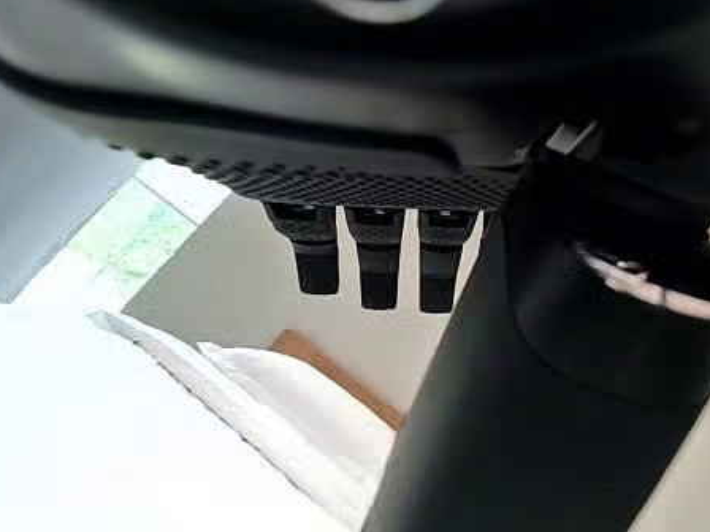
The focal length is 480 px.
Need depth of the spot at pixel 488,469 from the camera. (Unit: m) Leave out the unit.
0.065

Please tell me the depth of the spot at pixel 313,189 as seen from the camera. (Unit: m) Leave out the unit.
0.087

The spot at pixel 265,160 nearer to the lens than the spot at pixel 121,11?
No.

